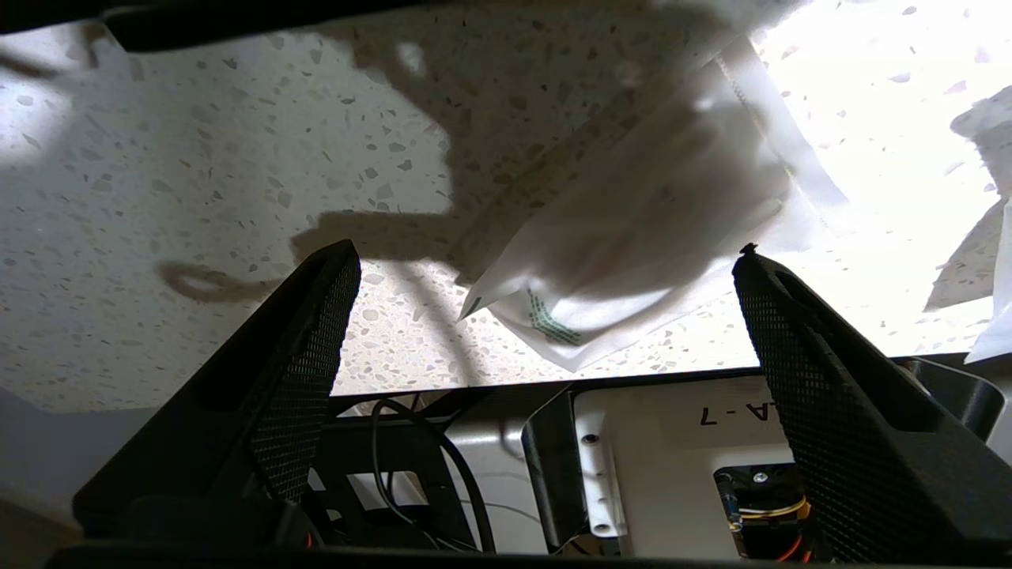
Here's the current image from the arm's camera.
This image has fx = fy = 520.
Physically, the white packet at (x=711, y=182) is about 0.10 m in length.
